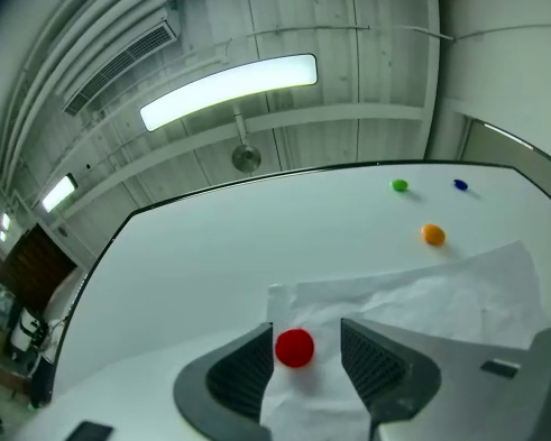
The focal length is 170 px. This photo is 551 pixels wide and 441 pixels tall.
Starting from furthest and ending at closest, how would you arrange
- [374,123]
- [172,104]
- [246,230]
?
[374,123] > [172,104] > [246,230]

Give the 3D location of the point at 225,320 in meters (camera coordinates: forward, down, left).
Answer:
(0.139, 0.089, 0.049)

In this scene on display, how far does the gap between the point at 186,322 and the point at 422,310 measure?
217mm

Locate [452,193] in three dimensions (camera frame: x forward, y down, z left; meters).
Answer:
(0.192, -0.055, -0.295)

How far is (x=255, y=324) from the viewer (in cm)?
12.9

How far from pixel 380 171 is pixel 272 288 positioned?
0.30 m

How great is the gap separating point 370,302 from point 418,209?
6.39 inches

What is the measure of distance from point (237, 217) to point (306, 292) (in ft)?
0.54

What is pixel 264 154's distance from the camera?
1566mm

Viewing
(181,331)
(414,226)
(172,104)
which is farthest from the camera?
(172,104)

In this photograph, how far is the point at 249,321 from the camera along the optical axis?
133 millimetres

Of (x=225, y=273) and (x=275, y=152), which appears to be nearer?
(x=225, y=273)

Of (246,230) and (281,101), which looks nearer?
(246,230)

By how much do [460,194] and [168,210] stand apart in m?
0.57

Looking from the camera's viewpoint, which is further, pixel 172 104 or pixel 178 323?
pixel 172 104

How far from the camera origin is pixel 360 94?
1152 mm

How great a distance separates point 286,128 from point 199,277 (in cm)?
151.9

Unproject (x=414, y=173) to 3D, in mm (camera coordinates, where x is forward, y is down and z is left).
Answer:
(260, -101, -268)

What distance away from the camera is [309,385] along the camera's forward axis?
0.08 metres

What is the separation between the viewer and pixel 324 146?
148.8 centimetres

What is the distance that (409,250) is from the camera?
14.1 centimetres

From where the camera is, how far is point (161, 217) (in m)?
0.34

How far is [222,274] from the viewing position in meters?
0.18
